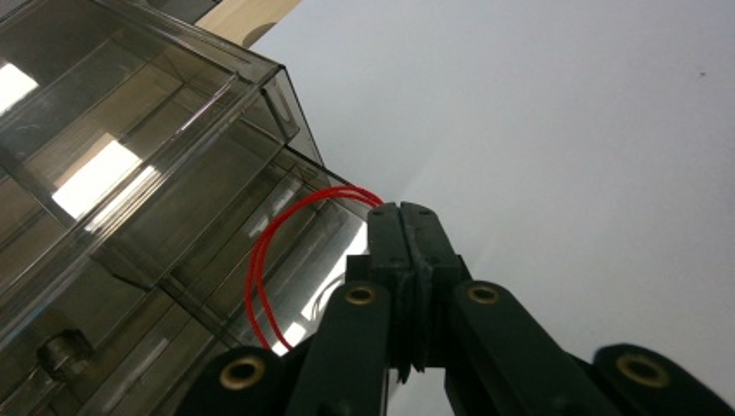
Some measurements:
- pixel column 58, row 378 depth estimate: 10.2 cm
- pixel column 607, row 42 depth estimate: 25.5 cm
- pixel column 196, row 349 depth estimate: 16.7 cm
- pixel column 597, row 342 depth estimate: 17.1 cm
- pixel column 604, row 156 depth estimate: 21.5 cm
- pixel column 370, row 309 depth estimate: 6.8 cm
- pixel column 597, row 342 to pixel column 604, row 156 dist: 10.6 cm
